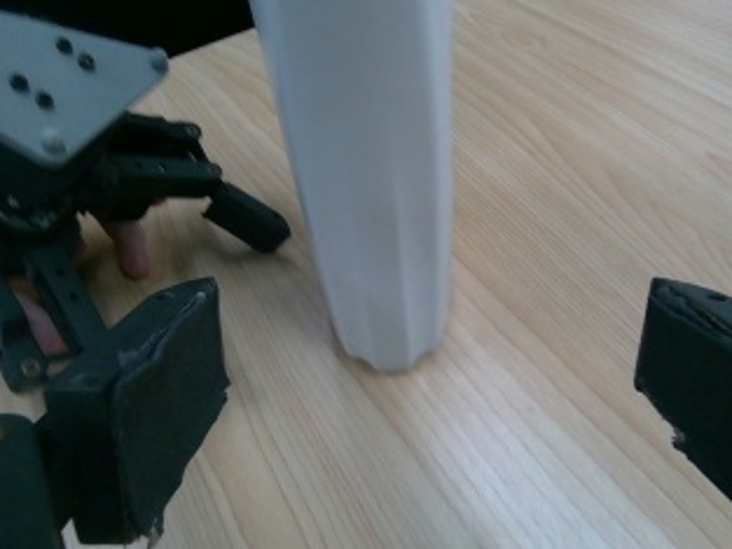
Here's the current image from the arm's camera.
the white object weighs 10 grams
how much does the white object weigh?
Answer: it weighs 10 grams.
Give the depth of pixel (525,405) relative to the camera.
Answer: Roughly 0.200 m from the viewpoint.
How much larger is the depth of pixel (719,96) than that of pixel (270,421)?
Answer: Around 0.092 m, I think.
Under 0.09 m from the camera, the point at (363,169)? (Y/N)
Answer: N
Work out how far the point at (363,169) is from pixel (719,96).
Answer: Somewhere around 0.281 m.
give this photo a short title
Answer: white object between gripper jaws
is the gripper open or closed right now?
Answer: it's open, with its jaws spread well apart.
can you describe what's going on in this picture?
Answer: a white, faceted object stands upright on a light wood-grain surface, with its top out of frame. two dark gripper jaws poke in from the left and right edges. behind the left one there's another dark mechanical gripper with a grey plate, and what looks like a bit of a hand.
